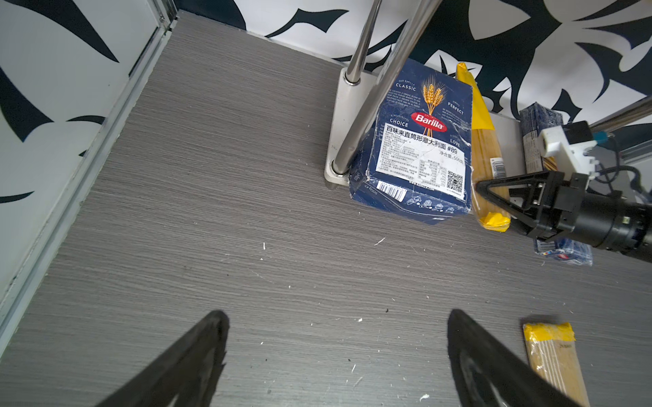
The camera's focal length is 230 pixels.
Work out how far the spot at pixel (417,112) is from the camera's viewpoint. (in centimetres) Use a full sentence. The z-distance from the camera to the spot at pixel (417,112) is 30 cm.
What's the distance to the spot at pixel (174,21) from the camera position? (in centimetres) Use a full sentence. The camera is separated from the spot at pixel (174,21) by 45 cm.
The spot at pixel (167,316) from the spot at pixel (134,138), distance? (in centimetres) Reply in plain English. Straight-line distance, the spot at pixel (167,316) to the spot at pixel (134,138): 25 cm.
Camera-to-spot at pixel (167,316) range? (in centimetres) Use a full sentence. The camera depth at the spot at pixel (167,316) is 29 cm.
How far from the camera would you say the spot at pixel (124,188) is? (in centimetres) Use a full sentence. From the viewpoint of this photo, the spot at pixel (124,188) is 32 cm away.
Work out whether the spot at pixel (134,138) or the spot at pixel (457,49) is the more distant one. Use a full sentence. Seen from the camera, of the spot at pixel (134,138) and the spot at pixel (457,49) the further one is the spot at pixel (457,49).
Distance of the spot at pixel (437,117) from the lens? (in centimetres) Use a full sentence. In camera coordinates, the spot at pixel (437,117) has a depth of 31 cm.
